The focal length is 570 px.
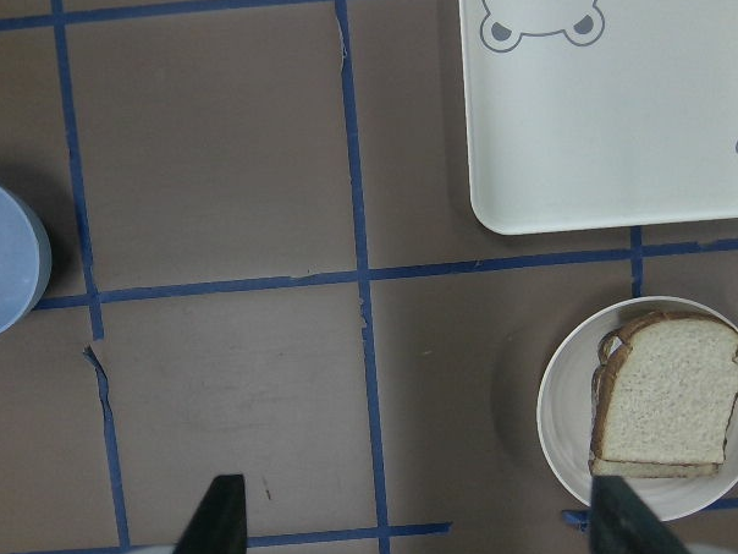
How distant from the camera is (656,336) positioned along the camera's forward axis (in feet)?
1.521

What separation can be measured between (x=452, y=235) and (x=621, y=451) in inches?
9.39

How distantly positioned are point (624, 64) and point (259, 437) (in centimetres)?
46.2

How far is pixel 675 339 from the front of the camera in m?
0.465

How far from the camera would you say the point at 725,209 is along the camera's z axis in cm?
49.5

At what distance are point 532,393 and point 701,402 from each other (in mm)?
140

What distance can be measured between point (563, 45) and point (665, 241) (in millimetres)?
193

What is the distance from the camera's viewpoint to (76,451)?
20.59 inches

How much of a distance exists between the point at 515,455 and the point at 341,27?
412 millimetres

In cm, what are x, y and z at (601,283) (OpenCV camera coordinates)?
(20.8, 0.5, 50.5)

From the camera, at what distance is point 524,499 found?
20.55 inches

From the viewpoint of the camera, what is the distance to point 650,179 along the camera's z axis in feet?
1.620

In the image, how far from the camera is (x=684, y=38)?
48.3 cm

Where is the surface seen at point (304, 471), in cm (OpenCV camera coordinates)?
(-5.9, 18.0, 52.2)

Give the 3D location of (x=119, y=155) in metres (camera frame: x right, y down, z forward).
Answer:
(-0.220, -0.106, 0.499)

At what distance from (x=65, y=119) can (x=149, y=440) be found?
29.7 centimetres

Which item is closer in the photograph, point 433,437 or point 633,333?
point 633,333

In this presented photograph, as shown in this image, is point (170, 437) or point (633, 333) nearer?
point (633, 333)

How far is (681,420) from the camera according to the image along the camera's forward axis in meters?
0.484

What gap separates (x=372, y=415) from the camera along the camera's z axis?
517 mm
